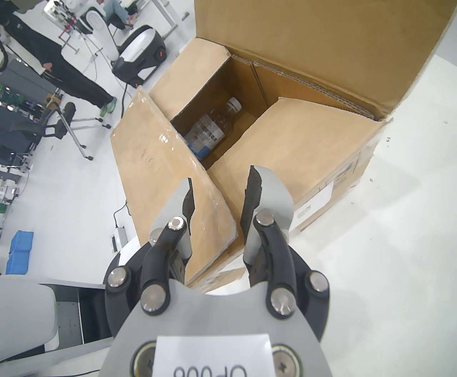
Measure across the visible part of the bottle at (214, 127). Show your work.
Real size ≈ 6.0 cm
Edge pixels: (203, 115), (224, 137)
Apparent size = √((224 − 203)² + (137 − 115)²) = 30 px
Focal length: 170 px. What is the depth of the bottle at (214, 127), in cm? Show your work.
Depth = focal length × real size ÷ apparent size = 170 × 6.0 ÷ 30 = 34.0 cm
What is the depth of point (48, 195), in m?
2.65
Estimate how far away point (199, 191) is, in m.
0.16
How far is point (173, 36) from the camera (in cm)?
205.1
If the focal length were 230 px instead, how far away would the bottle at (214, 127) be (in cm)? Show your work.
Depth = focal length × real size ÷ apparent size = 230 × 6.0 ÷ 30 = 46.0 cm
